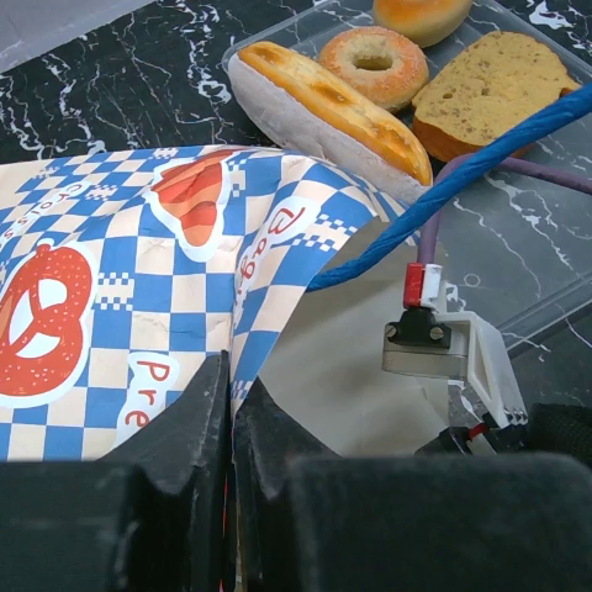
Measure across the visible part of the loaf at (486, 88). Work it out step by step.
Physical size ≈ 12.0 cm
Opposite edges: (415, 134), (549, 49)
Size in the image = √((549 - 415)² + (134 - 49)²) = 159 px
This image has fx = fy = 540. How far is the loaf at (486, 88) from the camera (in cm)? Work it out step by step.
Distance from the camera = focal length × physical size / size in the image = 540 × 12.0 / 159 = 40.8 cm
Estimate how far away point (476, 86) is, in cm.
39.9
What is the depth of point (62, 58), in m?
0.585
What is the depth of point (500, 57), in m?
0.407
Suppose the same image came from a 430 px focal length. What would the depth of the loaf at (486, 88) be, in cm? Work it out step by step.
Distance from the camera = focal length × physical size / size in the image = 430 × 12.0 / 159 = 32.5 cm
